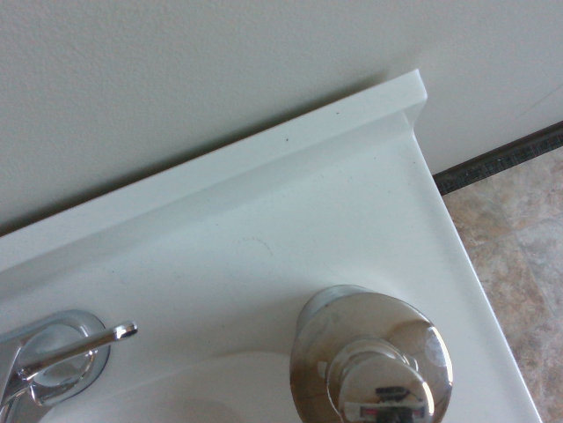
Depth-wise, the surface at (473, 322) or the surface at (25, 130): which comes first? I'd say the surface at (25, 130).
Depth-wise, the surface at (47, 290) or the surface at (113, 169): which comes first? I'd say the surface at (113, 169).
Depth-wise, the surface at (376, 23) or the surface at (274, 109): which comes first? I'd say the surface at (376, 23).
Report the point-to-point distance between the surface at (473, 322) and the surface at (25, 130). Roughly 30.2 centimetres in a straight line.
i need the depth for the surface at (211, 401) Its depth is about 36.7 centimetres.
